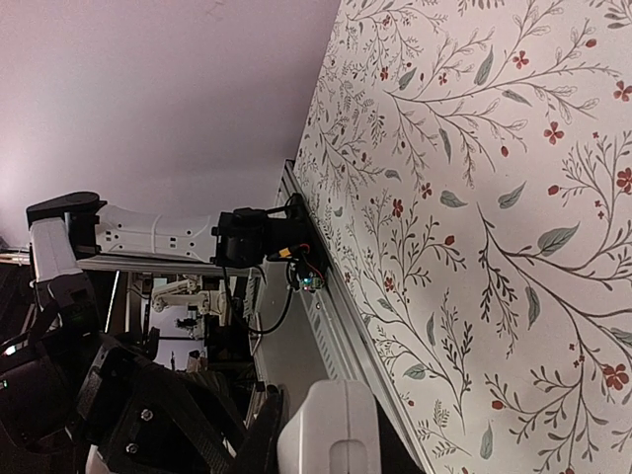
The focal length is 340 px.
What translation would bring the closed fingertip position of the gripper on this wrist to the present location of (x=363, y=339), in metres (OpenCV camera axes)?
(0.052, 0.066, 0.279)

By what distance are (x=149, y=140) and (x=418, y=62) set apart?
529 mm

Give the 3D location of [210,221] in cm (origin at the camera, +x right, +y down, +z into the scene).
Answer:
(-15.4, -2.0, 46.9)

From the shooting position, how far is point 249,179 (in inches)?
28.21

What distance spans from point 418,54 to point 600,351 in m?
0.30

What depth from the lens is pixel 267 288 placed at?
0.80 metres

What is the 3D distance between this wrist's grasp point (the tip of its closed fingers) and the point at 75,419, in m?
0.15

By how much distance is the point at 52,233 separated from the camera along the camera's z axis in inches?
13.43

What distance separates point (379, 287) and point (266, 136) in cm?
43.8

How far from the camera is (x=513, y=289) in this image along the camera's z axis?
0.641 ft

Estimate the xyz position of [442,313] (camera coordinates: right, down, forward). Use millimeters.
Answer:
(102, 64, 258)

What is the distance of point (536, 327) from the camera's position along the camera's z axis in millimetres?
174

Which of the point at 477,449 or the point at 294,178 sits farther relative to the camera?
the point at 294,178

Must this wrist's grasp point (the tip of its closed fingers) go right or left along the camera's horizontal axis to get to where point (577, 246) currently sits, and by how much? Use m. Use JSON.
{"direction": "right", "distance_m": 0.147}

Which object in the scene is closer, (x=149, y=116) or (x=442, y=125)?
(x=442, y=125)

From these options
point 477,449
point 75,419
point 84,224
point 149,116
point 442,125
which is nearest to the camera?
point 75,419

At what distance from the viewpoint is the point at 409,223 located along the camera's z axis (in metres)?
0.31

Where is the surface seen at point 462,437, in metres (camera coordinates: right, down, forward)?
(0.114, 0.159, 0.215)

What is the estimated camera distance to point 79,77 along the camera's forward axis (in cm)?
47.3

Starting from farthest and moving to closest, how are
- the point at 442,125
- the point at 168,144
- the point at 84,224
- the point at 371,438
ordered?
the point at 168,144 → the point at 84,224 → the point at 442,125 → the point at 371,438

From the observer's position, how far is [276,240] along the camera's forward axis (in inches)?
19.86

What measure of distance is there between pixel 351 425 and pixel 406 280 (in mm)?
261

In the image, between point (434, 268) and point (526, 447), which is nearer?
point (526, 447)

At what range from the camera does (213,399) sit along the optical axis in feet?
0.59

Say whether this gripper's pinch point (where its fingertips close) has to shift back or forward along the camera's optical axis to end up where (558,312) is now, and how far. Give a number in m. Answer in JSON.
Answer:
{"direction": "forward", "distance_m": 0.068}

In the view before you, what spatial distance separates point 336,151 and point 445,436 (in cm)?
38.4

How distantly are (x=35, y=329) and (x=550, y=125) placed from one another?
1.315 ft
